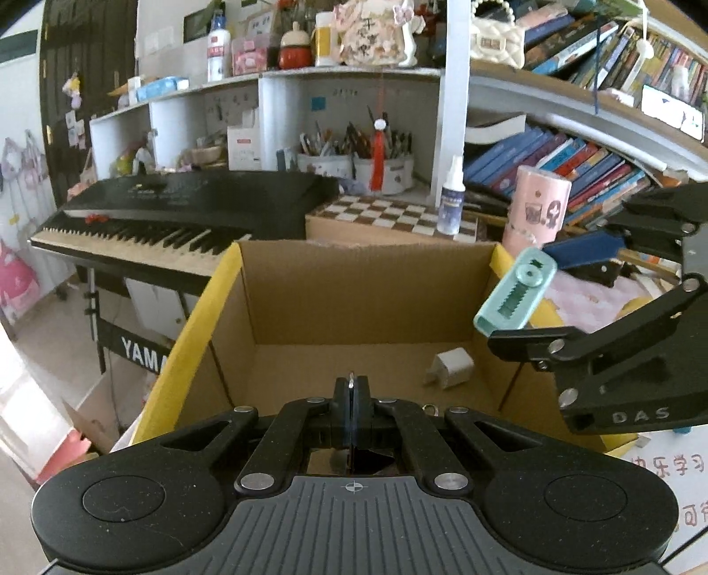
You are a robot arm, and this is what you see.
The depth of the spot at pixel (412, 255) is 276 mm.
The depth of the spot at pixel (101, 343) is 912 mm.
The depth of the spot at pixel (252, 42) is 538 mm.
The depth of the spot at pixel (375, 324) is 320 mm.
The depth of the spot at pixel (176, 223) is 560 mm.
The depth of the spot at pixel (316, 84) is 754 mm.
